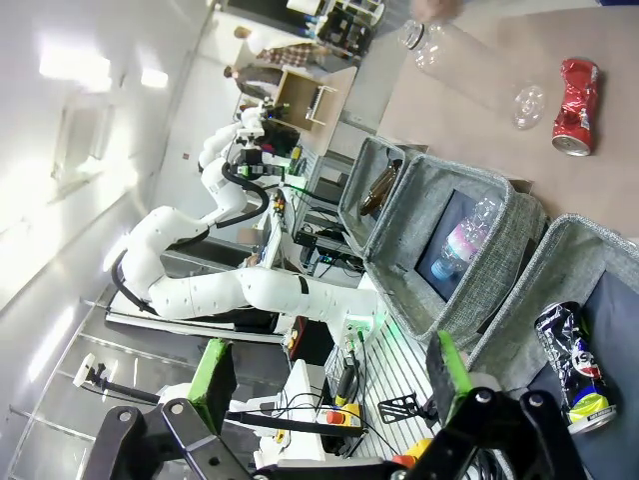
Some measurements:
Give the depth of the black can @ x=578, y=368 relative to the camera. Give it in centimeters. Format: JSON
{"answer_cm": 25.8}
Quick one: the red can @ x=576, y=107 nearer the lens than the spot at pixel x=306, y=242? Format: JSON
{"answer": true}
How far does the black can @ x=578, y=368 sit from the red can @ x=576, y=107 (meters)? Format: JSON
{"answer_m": 0.298}
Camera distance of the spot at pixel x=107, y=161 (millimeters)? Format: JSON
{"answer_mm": 3070}
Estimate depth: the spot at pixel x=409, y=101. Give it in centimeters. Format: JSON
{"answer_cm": 88.2}
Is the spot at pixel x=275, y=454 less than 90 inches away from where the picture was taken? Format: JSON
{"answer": true}
